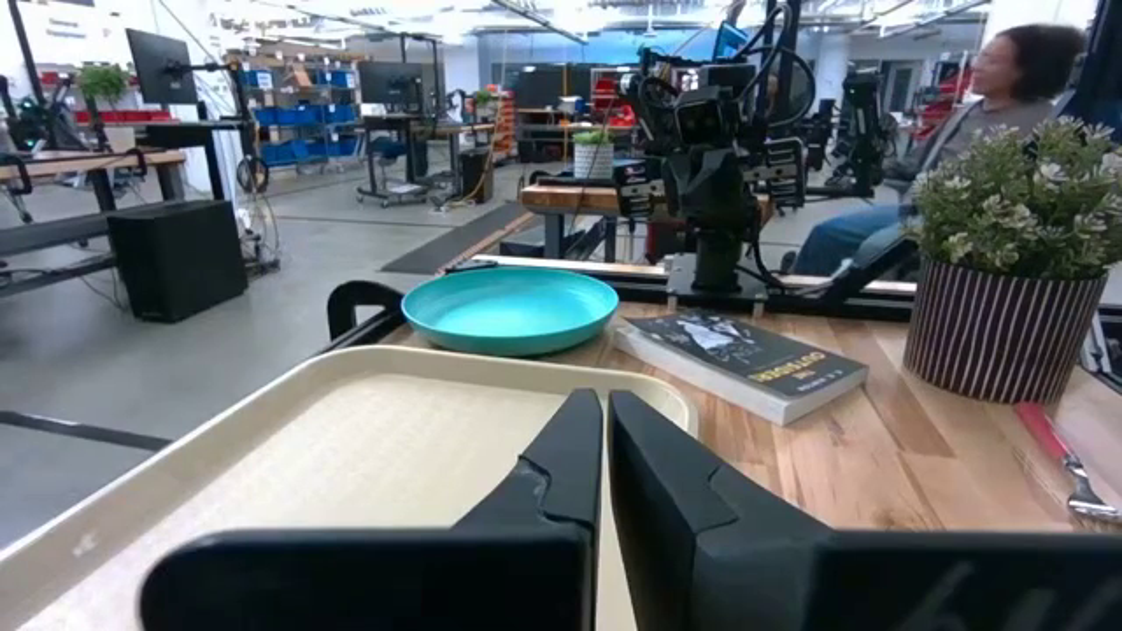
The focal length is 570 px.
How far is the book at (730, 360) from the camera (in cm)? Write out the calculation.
True size ≈ 23.3 cm
Edges: (616, 320), (834, 398)
Apparent size = √((834 - 616)² + (398 - 320)²) = 232 px
Depth = focal length × true size / apparent size = 570 × 23.3 / 232 = 57.2 cm
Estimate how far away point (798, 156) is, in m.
0.540
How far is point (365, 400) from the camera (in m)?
0.505
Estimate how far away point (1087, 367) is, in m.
0.573
